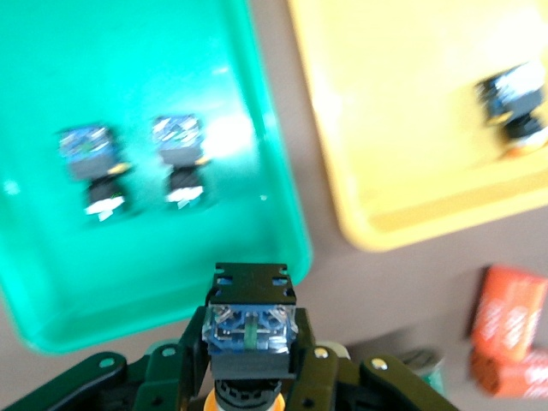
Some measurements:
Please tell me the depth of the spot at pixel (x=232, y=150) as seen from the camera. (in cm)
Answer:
approx. 29.1 cm
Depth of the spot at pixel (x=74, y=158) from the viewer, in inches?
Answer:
approx. 10.0 in
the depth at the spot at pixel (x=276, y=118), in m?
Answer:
approx. 0.290 m
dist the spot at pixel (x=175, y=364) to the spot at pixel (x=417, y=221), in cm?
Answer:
approx. 25.5 cm
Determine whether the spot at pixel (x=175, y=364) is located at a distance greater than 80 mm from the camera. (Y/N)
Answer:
Y
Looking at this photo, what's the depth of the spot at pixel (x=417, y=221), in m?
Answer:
approx. 0.302 m
